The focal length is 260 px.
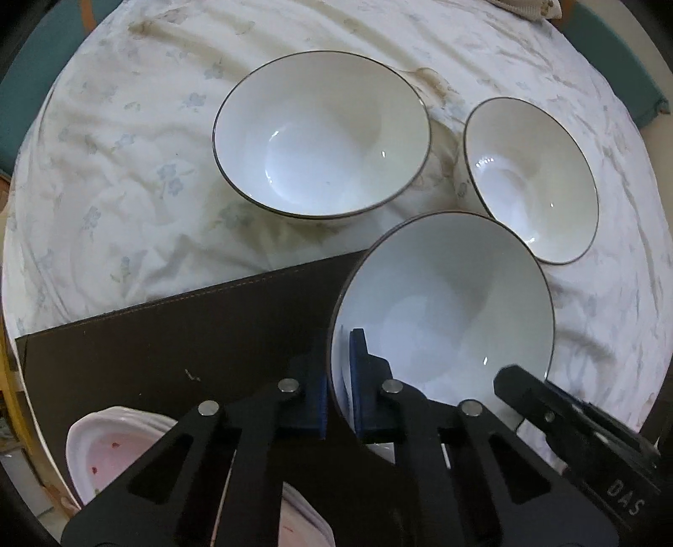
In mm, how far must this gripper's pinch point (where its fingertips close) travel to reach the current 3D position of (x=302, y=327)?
24

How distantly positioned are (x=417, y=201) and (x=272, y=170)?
3.86 inches

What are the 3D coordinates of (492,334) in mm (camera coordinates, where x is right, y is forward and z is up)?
(88, 127, -37)

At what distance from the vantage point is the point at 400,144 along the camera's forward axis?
134 mm

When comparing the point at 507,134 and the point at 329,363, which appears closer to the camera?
the point at 329,363

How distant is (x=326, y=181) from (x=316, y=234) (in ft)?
0.119

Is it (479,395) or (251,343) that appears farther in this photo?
(251,343)

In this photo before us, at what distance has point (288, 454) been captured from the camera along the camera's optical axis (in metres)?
0.129

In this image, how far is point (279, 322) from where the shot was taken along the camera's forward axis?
143mm

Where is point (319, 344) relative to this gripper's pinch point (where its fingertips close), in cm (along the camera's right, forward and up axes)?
(-0.7, -3.4, 0.6)

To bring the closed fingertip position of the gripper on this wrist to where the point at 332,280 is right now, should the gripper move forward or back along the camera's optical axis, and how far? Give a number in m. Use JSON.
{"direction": "forward", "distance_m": 0.019}

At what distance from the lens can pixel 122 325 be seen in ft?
0.423

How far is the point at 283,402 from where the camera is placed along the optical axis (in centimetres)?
6.8

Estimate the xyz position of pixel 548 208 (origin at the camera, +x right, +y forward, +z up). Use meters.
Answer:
(0.176, 0.159, 0.052)

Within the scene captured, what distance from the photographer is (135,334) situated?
130 millimetres

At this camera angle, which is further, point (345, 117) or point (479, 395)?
point (345, 117)

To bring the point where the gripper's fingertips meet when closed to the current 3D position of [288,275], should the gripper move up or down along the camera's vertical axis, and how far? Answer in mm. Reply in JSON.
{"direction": "up", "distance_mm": 32}

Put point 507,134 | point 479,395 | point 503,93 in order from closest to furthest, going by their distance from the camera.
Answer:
point 479,395, point 507,134, point 503,93

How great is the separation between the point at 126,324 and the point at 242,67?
224 millimetres

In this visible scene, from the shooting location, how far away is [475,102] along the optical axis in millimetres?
168

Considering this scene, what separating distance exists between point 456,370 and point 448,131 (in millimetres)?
170

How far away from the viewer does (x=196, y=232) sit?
0.475 ft

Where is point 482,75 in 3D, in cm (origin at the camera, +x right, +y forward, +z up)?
(14.7, 17.7, 19.8)

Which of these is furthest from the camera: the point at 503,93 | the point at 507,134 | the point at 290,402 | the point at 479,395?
the point at 503,93

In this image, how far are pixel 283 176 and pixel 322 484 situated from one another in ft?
0.673

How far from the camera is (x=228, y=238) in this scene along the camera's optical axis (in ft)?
0.479

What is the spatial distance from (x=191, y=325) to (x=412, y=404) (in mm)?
131
